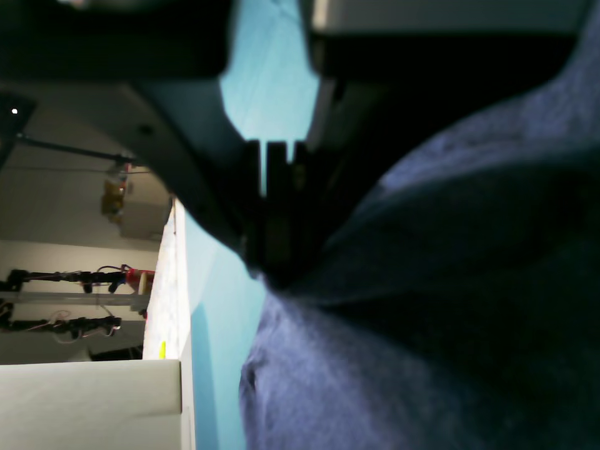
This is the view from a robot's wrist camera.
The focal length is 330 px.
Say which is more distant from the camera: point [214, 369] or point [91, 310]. Point [91, 310].
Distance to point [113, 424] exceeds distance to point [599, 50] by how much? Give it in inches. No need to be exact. Approx. 17 in.
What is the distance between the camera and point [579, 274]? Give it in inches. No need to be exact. Approx. 4 in.
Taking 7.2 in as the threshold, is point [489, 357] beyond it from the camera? No.
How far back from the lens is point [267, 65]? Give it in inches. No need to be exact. Approx. 15 in.
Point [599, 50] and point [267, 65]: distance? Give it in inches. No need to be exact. Approx. 13 in.
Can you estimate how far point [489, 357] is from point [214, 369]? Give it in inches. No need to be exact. Approx. 16 in.
